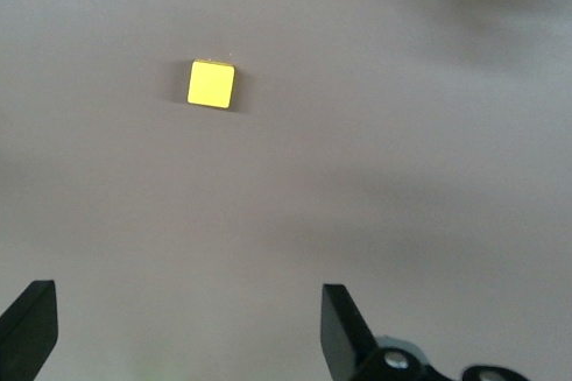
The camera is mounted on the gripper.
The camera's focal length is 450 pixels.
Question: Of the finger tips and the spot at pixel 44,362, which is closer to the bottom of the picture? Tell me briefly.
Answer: The spot at pixel 44,362 is nearer the bottom of the picture than the finger tips.

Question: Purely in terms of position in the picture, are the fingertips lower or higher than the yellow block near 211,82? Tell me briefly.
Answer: The fingertips are lower in the picture.

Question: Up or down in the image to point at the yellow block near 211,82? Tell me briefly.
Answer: Up, as the camera sees it.

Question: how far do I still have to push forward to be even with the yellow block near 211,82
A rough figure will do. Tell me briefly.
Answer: Roughly 39 centimeters.

